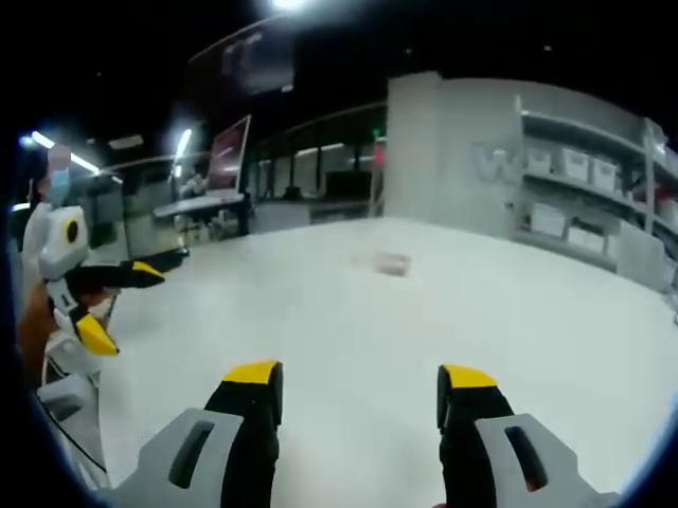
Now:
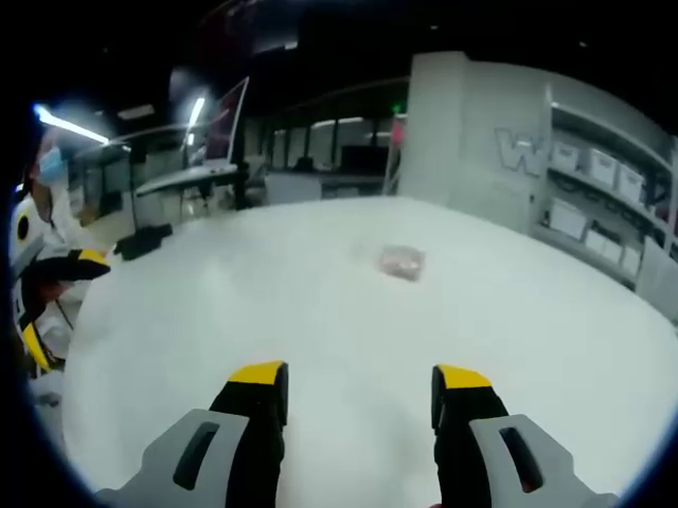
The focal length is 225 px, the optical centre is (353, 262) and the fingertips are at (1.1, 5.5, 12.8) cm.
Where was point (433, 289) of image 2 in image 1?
[422, 291]
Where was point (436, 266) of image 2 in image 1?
[422, 268]
